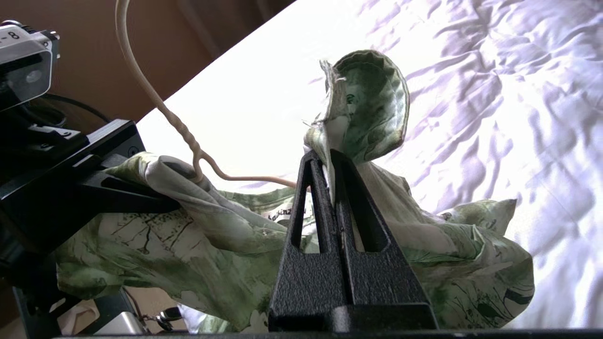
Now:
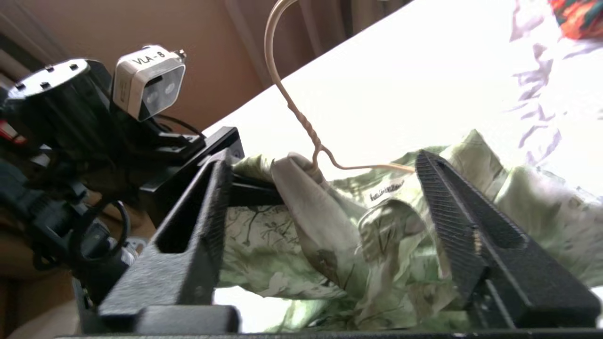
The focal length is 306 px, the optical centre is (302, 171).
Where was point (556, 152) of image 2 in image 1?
[496, 101]
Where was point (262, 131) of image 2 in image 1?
[206, 108]
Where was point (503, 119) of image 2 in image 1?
[446, 73]
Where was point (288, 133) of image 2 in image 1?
[233, 108]
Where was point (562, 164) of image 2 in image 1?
[501, 113]
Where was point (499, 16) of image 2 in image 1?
out of view
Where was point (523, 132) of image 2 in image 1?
[465, 84]
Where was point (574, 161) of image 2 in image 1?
[512, 108]
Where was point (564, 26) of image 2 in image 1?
out of view
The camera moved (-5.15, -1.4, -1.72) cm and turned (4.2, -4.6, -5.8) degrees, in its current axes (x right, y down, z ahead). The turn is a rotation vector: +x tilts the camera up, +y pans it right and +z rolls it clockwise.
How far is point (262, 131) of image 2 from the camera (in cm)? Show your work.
Match in image 1: (206, 108)
Lens distortion: small
Corrected for the turn = (206, 108) rotated by (-4.2, 4.6, 5.8) degrees = (239, 124)
Parallax in x = 239 - 262 = -23 px
Pixels from centre = 239 - 302 = -63 px
Depth = (focal length · move right - pixels from centre · move ahead) / parallax = (306 · (-5.15) - (-63) · (-1.72)) / (-23) = (-1575.9 - 108.36) / (-23) = -1684.26 / (-23) = 73.2 cm
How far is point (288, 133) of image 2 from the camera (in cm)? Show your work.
Match in image 1: (233, 108)
Lens distortion: small
Corrected for the turn = (233, 108) rotated by (-4.2, 4.6, 5.8) degrees = (264, 127)
Parallax in x = 264 - 288 = -24 px
Pixels from centre = 264 - 302 = -38 px
Depth = (focal length · move right - pixels from centre · move ahead) / parallax = (306 · (-5.15) - (-38) · (-1.72)) / (-24) = (-1575.9 - 65.36) / (-24) = -1641.26 / (-24) = 68.4 cm
